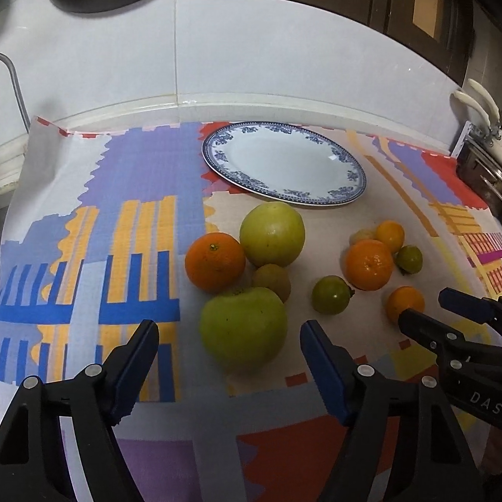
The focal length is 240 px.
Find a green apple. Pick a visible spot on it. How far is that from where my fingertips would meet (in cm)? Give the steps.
Where the fingertips would meet: at (228, 323), depth: about 13.1 cm
Green apple: at (244, 327), depth: about 11.1 cm
Ahead = object depth - fingertip depth = 11.1 - 13.1 = -2.0 cm
Right of the fingertips: about 0.7 cm
Down from the fingertips: about -0.3 cm
Straight-line distance = sqrt(ahead^2 + right^2 + down^2) = sqrt((-2.0)^2 + 0.7^2 + (-0.3)^2) = 2.1 cm
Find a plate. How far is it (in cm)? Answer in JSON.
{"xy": [293, 164], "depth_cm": 28.4}
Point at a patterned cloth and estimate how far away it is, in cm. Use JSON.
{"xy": [106, 213], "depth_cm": 22.0}
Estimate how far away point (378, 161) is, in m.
0.334
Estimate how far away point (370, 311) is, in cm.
16.5
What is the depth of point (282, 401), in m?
0.126
